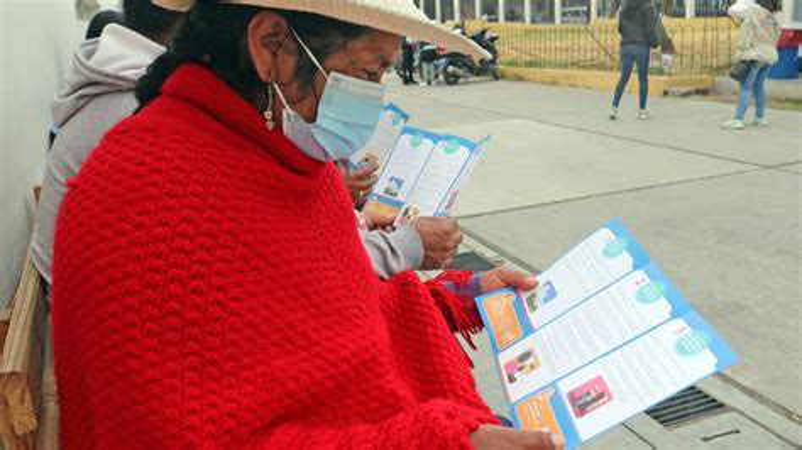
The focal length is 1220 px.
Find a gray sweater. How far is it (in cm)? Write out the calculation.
Location: (88, 117)
Edges: (34, 263), (126, 29)
Size in the image = √((126 − 34)² + (263 − 29)²) = 251 px
Actual size ≈ 62.0 cm
Depth = focal length × actual size ÷ size in the image = 1220 × 62.0 ÷ 251 = 301.4 cm
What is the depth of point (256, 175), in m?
2.170
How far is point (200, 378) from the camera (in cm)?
203.2
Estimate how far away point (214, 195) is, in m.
2.108
